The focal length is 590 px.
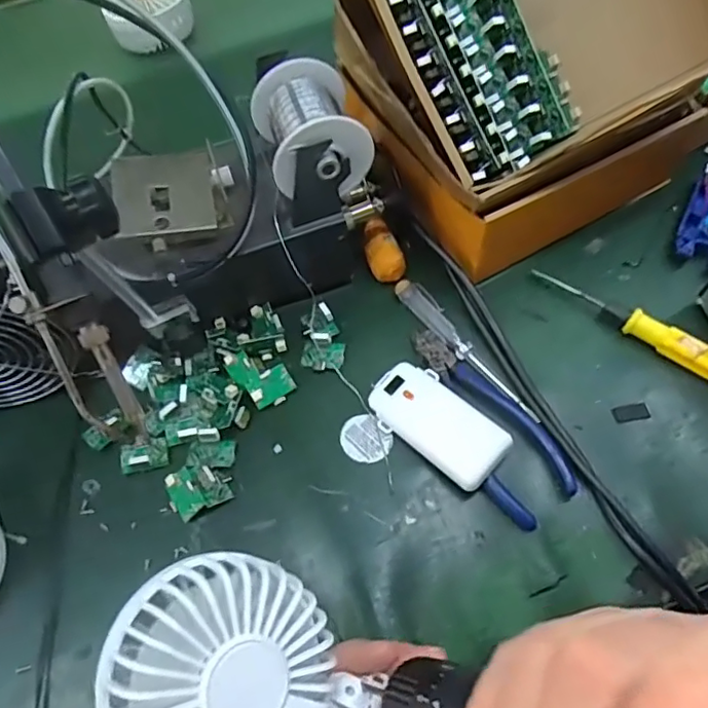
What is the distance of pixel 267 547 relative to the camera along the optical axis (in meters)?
0.365

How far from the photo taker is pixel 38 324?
278 millimetres

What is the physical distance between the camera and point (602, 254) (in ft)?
1.523

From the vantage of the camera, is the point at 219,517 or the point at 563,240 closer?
the point at 219,517

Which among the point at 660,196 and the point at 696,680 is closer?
the point at 696,680

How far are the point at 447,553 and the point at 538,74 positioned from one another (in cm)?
31.0

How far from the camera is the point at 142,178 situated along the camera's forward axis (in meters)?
0.396

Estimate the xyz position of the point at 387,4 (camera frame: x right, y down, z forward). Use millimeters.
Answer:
(21, -214, 360)

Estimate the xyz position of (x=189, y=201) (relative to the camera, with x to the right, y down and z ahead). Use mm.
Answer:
(-109, -101, 391)

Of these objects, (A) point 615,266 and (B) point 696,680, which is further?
(A) point 615,266

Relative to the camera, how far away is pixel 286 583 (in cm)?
23.8

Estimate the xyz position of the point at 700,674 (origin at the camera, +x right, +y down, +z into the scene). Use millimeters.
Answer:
(64, 59, 109)

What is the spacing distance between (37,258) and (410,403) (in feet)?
0.758

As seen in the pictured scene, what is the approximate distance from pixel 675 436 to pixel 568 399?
0.071 meters

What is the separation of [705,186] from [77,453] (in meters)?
0.519

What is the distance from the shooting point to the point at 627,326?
41.7 cm

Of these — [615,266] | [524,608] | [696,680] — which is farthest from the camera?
[615,266]

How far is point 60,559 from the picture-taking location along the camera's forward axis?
1.234 feet

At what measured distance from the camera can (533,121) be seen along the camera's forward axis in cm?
39.7

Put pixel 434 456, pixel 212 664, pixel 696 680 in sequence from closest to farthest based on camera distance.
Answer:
pixel 696 680 < pixel 212 664 < pixel 434 456

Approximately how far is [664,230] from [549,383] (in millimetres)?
175

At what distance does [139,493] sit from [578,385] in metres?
0.305

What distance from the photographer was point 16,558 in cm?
37.7
